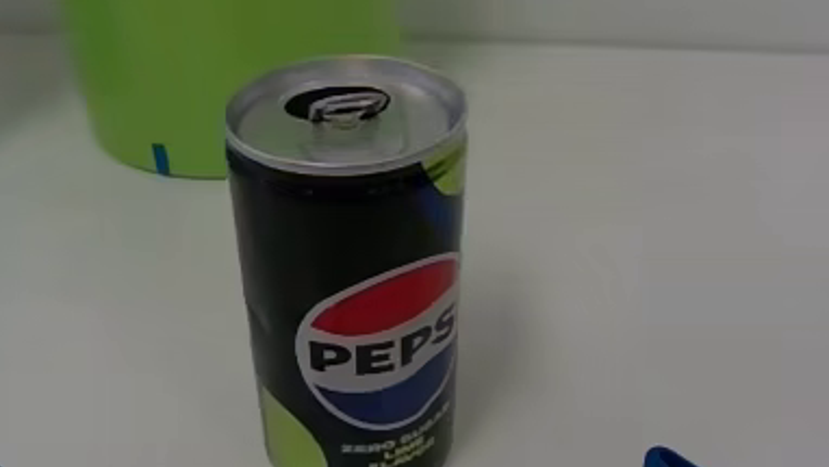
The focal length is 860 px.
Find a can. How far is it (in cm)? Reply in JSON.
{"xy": [350, 207], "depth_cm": 16.6}
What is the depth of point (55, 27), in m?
0.514
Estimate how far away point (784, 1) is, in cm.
42.2
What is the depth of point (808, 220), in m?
0.315
